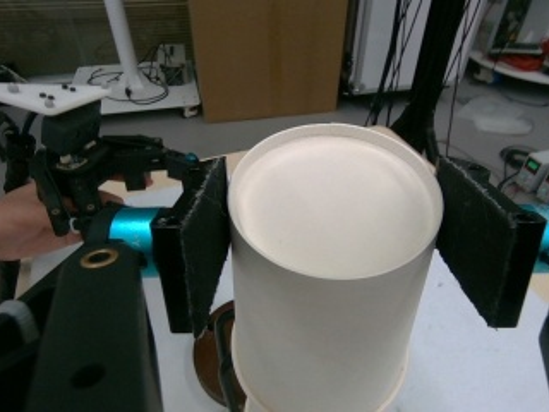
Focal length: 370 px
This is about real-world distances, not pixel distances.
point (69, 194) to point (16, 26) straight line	2525 millimetres.
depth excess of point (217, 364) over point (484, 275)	248 millimetres.
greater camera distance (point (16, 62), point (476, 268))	Point (16, 62).
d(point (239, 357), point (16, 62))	2849 millimetres.
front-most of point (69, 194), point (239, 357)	Point (239, 357).
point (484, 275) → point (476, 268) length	3 millimetres.
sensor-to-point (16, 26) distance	2222 millimetres.
